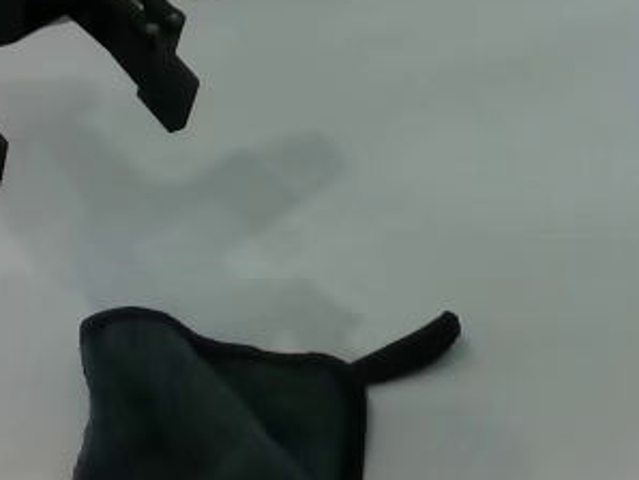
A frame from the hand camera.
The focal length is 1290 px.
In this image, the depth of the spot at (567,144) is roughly 56.2 centimeters.
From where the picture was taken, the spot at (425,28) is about 67.1 centimeters away.
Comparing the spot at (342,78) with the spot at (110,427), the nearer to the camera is the spot at (110,427).
